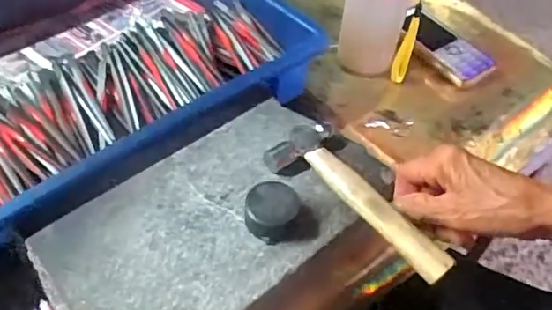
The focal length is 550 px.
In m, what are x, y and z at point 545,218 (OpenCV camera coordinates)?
(0.171, 0.041, 0.351)

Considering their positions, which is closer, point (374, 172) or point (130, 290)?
point (130, 290)

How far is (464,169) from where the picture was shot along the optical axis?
378mm

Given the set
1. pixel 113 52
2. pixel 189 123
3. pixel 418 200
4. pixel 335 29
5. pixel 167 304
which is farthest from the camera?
pixel 335 29

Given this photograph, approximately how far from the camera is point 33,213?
1.232 ft

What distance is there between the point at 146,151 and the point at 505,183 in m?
0.258

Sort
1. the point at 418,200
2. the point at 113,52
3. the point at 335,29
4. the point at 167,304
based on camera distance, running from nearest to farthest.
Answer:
the point at 167,304 → the point at 418,200 → the point at 113,52 → the point at 335,29

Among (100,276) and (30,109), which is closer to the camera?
(100,276)

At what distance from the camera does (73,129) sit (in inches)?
17.27

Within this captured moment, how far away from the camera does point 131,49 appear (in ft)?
1.615

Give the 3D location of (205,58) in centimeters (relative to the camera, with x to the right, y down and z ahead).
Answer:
(-6.4, -8.8, 50.4)

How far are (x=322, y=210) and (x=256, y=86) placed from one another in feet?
0.409

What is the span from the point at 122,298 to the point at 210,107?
0.171m

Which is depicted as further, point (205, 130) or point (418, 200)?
point (205, 130)

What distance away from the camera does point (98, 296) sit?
34.5cm

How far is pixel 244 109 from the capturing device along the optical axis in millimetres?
464

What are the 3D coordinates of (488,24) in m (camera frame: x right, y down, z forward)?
(0.255, -0.157, 0.665)

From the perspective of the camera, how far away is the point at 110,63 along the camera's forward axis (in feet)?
1.564

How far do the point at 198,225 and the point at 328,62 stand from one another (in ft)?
0.950

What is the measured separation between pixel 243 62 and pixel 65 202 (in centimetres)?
21.6

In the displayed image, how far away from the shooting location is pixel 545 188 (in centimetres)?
35.9

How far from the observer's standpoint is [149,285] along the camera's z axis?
1.155ft

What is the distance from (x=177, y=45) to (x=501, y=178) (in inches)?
11.75
